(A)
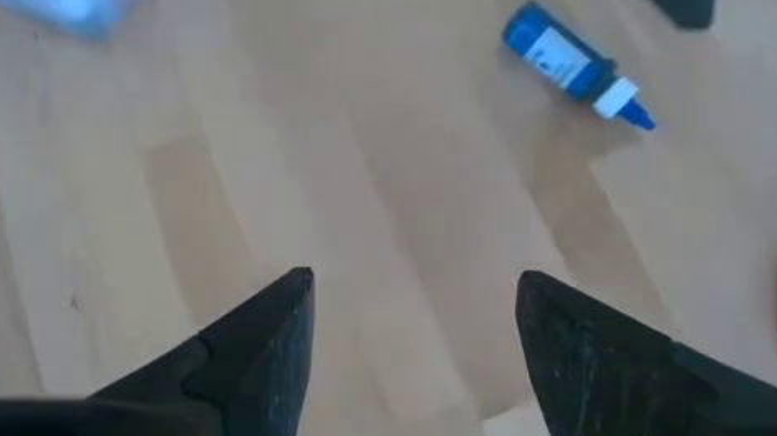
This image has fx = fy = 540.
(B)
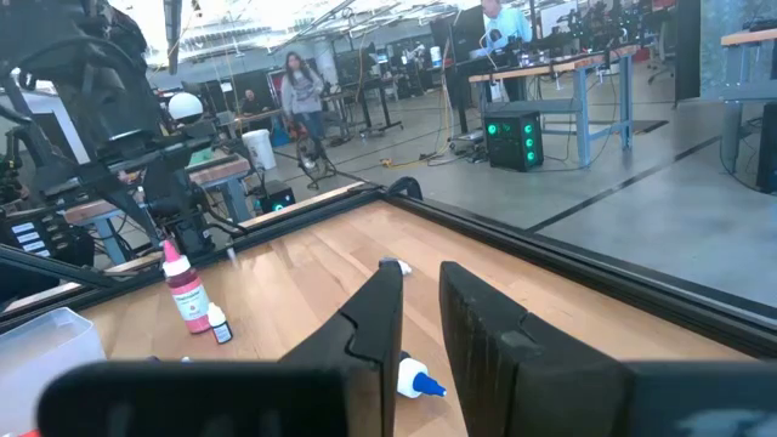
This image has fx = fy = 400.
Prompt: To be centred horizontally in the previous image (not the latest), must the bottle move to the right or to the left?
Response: Left

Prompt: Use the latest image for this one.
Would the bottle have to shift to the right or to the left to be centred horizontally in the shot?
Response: Right

